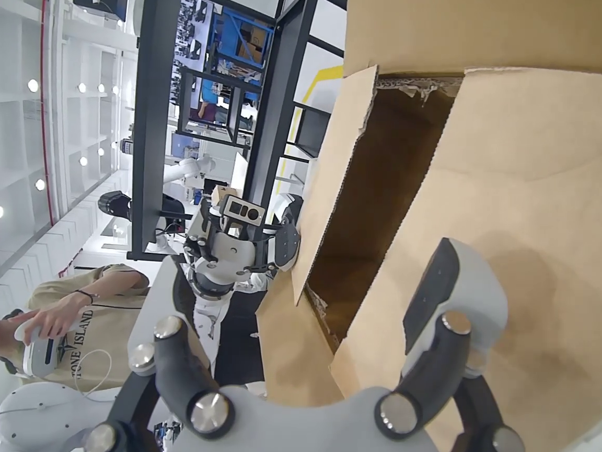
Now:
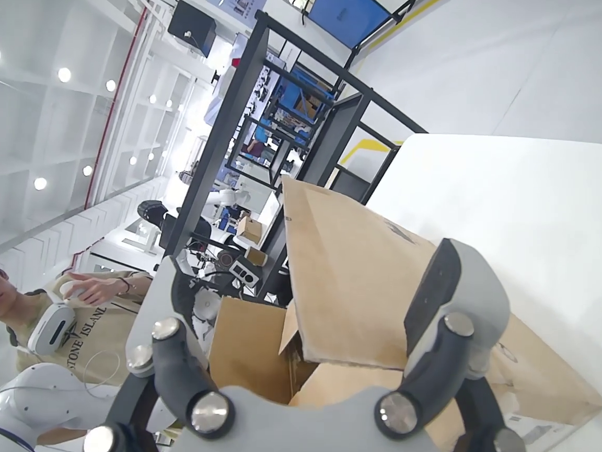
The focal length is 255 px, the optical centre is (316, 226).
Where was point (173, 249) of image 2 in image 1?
[140, 232]
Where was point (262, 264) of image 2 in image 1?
[246, 227]
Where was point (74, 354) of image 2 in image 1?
[76, 366]
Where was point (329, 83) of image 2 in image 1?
[270, 20]
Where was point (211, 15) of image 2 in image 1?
out of view
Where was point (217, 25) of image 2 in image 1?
out of view
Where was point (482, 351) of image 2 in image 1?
on the gripper
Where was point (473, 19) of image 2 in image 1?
out of view
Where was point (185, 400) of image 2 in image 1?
on the gripper
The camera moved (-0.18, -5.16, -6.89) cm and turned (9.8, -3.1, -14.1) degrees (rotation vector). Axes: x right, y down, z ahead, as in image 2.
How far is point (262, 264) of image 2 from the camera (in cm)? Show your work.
Match in image 1: (246, 227)
Lens distortion: small
Corrected for the turn = (246, 227) rotated by (-9.8, 3.1, 14.1) degrees = (256, 255)
Disparity in y = 255 − 264 = -9 px, too small to triangulate
Depth ≈ 99.5 cm
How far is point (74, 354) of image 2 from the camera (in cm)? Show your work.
Match in image 1: (76, 366)
Lens distortion: too large to triangulate
Depth ≈ 68.6 cm
